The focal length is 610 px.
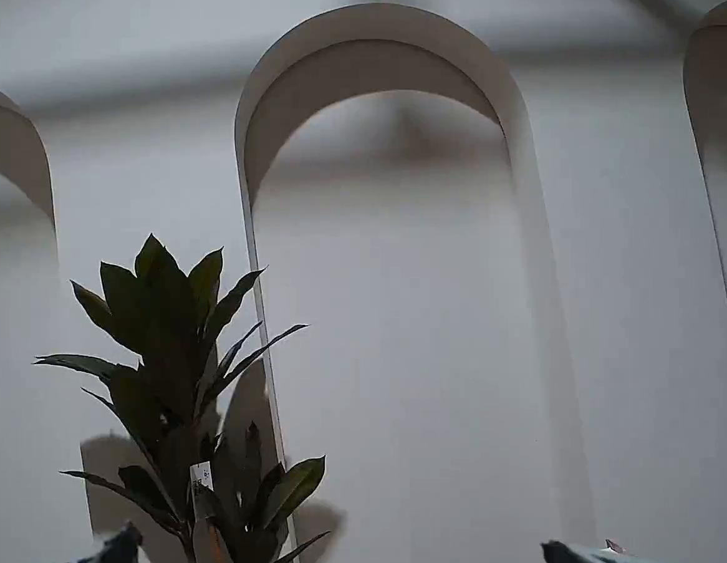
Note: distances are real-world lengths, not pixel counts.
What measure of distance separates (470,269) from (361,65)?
69.7 centimetres

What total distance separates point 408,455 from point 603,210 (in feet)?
2.836

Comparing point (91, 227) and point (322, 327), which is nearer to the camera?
point (91, 227)

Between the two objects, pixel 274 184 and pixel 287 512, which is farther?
pixel 274 184

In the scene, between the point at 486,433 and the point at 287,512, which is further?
the point at 486,433

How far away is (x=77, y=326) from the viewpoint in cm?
154.3

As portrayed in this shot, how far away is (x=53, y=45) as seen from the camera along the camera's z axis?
1636 millimetres

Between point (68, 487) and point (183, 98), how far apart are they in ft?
3.607

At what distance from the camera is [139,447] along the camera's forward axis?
4.325 feet

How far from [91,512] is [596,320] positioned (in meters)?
1.397

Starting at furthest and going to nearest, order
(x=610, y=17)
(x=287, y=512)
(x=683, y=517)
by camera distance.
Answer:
1. (x=610, y=17)
2. (x=683, y=517)
3. (x=287, y=512)

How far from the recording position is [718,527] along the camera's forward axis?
151.7 centimetres

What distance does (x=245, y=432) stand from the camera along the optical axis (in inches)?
58.01

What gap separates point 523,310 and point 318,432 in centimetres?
69.7

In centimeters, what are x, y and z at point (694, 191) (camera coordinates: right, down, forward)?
(93.1, -27.1, 169.9)

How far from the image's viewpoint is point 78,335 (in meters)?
1.540

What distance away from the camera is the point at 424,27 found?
181.5cm

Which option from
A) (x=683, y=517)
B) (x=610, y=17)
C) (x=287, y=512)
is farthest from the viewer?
(x=610, y=17)

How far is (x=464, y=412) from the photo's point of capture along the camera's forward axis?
171.8cm

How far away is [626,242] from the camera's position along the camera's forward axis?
165.2 cm

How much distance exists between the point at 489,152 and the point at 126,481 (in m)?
1.371

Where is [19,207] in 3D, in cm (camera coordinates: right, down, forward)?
(-99.2, -23.3, 172.0)

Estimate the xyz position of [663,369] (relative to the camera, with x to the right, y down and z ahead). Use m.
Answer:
(0.813, 0.221, 1.591)
